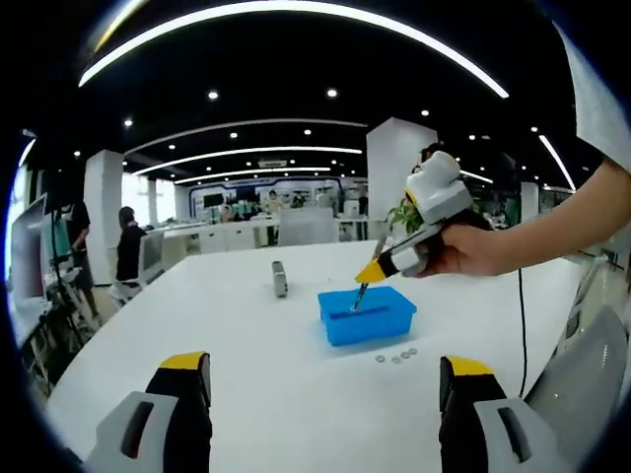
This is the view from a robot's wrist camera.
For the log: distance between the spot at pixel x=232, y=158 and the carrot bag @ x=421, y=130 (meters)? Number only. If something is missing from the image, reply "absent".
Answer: absent
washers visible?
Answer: Yes
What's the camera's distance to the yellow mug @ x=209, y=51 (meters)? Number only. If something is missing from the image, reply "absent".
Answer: absent
